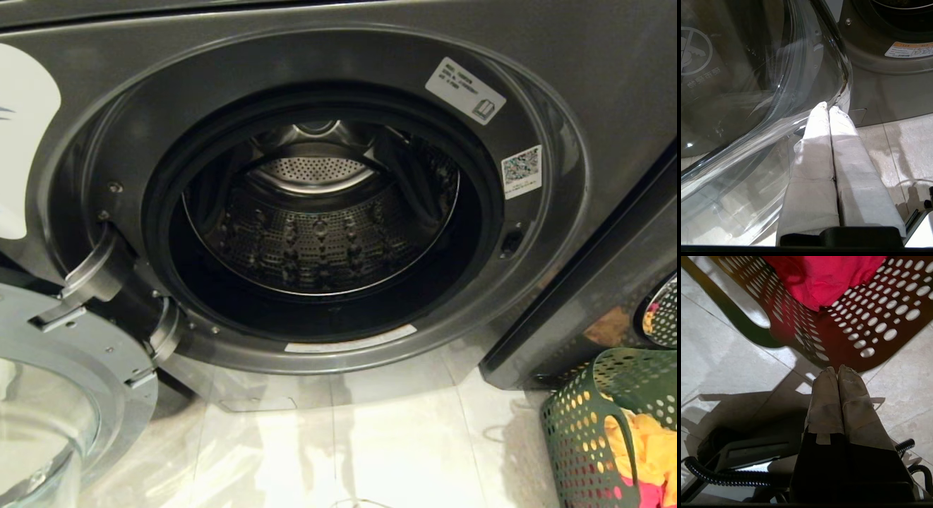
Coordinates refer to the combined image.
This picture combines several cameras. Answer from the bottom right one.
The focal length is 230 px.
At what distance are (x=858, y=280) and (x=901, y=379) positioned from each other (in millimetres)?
369

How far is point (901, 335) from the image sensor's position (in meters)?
0.30

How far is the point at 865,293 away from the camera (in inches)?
16.75

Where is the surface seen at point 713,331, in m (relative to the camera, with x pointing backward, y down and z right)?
(-0.535, -0.118, -0.219)

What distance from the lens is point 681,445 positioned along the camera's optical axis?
65.6 cm

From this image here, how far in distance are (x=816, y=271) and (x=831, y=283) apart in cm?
4.5

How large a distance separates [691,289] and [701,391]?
247mm

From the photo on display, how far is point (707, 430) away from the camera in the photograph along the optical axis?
0.65 meters

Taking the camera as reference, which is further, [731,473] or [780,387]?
[780,387]

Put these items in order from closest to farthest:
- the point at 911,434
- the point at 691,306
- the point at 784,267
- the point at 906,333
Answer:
1. the point at 906,333
2. the point at 784,267
3. the point at 691,306
4. the point at 911,434

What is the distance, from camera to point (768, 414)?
650 mm

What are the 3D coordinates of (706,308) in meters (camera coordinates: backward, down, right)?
(-0.513, -0.163, -0.223)

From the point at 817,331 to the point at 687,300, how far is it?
309mm

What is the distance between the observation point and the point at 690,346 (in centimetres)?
54.3

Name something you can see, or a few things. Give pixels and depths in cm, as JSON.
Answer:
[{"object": "basket", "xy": [874, 315], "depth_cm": 37.1}, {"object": "pink-red garment", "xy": [824, 277], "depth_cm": 42.3}]

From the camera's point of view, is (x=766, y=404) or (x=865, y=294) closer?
(x=865, y=294)

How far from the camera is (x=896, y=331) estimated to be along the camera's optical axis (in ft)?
1.03

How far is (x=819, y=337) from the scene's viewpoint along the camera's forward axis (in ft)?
1.27
